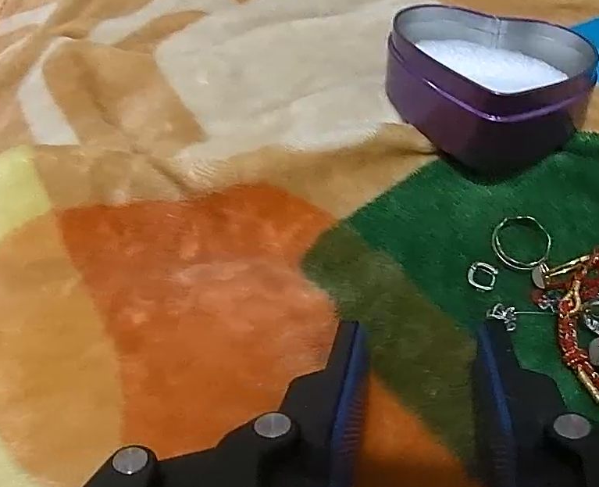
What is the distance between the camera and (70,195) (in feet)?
0.51

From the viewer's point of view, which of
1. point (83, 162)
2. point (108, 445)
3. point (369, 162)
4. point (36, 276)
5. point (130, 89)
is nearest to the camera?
point (108, 445)

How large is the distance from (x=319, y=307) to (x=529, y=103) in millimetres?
105

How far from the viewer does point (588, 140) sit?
0.589 ft

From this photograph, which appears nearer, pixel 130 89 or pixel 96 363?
pixel 96 363

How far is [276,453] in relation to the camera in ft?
0.26

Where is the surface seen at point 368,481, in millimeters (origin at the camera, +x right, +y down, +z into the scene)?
(14, 58, 107)

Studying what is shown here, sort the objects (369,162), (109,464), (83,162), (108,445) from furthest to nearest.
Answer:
(369,162), (83,162), (108,445), (109,464)

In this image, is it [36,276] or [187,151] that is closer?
[36,276]

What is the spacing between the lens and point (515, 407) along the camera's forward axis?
0.259 feet

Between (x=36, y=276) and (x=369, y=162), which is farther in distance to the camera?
(x=369, y=162)

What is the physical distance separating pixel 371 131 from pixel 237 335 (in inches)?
4.21

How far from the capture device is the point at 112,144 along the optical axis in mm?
197

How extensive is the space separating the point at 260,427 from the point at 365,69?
0.642 feet

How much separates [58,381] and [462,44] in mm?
226

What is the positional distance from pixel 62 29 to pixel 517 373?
311 millimetres

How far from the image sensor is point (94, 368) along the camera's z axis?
111 mm

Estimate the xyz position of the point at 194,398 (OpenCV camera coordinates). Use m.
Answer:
(-0.026, 0.036, 0.110)

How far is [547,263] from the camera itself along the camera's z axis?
0.15 metres

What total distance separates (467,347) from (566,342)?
3.4 centimetres

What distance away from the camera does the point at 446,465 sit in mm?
112

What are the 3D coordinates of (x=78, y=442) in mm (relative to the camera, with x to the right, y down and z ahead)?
(-56, 47, 101)

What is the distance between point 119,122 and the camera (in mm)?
216
